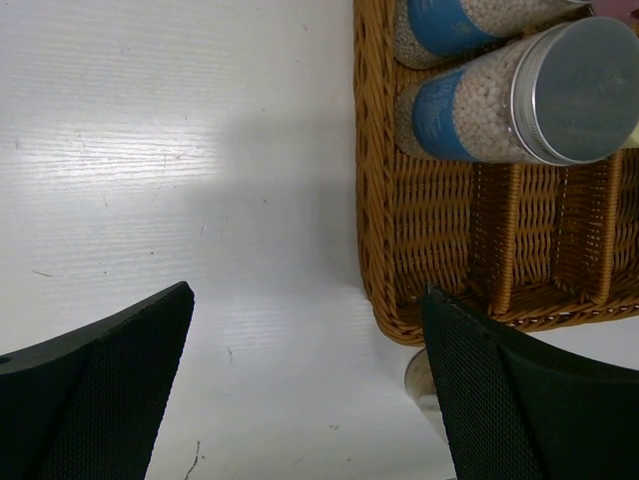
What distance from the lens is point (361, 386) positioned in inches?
13.75

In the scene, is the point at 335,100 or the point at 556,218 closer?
the point at 335,100

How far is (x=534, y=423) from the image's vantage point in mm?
68

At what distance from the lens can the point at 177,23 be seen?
0.850ft

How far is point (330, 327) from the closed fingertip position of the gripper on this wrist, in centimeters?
18.9

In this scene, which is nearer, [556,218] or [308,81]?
[308,81]

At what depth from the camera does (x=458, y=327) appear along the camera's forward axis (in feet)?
0.342

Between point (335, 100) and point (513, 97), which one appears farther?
point (335, 100)

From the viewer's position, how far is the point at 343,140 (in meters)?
0.299

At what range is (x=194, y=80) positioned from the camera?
0.268 m

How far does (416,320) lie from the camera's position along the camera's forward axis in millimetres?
289

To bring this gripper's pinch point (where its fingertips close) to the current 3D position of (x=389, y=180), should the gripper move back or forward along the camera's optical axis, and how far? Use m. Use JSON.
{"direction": "forward", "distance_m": 0.102}

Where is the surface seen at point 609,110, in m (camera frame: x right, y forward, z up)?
(0.121, 0.162, 0.056)

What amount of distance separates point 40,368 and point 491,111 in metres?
0.190

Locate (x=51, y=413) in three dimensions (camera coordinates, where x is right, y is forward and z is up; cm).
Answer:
(-5.0, 7.2, -3.1)

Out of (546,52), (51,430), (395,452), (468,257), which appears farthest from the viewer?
(395,452)

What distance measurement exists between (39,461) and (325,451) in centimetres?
32.8

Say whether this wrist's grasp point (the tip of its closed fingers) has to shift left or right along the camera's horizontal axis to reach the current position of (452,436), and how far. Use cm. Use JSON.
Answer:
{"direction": "right", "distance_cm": 4.4}

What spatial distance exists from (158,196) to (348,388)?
225mm

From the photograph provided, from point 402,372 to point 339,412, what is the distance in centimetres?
6.7

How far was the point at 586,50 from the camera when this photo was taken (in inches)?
6.08

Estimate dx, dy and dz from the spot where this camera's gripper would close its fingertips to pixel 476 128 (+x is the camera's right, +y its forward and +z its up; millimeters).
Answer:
(84, 45, 74)

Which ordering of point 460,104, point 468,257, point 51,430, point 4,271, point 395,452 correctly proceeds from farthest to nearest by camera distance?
point 395,452 → point 468,257 → point 4,271 → point 460,104 → point 51,430

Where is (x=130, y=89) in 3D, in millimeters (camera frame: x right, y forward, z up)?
(-127, 261, 103)

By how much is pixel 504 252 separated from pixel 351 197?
120 mm

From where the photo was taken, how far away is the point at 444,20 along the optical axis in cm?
21.4

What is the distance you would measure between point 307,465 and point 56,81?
362 mm
